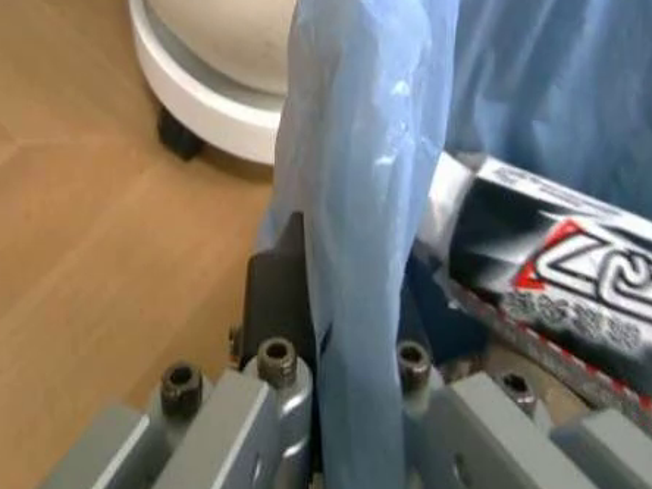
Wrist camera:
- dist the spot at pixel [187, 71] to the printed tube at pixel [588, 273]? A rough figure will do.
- 43 cm.
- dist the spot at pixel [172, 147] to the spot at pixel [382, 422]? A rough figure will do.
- 54 cm.
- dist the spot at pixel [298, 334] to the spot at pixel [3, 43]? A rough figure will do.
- 72 cm.
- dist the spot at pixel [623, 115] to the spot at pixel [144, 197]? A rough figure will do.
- 49 cm.
